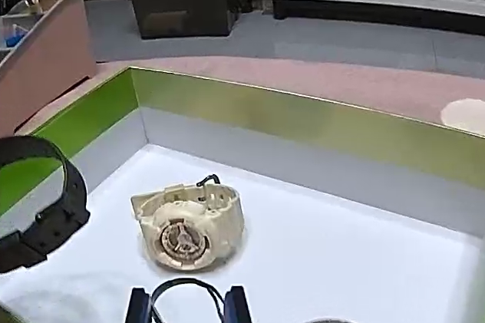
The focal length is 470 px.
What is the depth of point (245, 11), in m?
1.879
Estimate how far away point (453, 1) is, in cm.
142.5
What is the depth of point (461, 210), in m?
0.257
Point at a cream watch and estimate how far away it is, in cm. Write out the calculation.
Position in the image: (189, 225)
Opposite edges: (142, 241), (243, 212)
Size in the image = √((243 - 142)² + (241 - 212)²) = 105 px
Physical size ≈ 6.1 cm
Depth = focal length × physical size / size in the image = 470 × 6.1 / 105 = 27.3 cm
